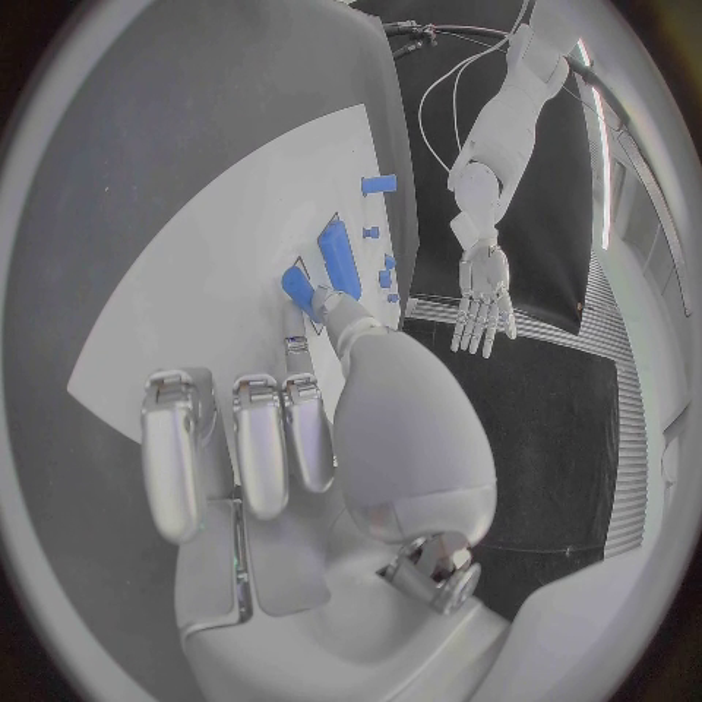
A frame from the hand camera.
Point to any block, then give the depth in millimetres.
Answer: column 340, row 256, 151 mm
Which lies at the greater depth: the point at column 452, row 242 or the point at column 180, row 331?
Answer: point at column 452, row 242
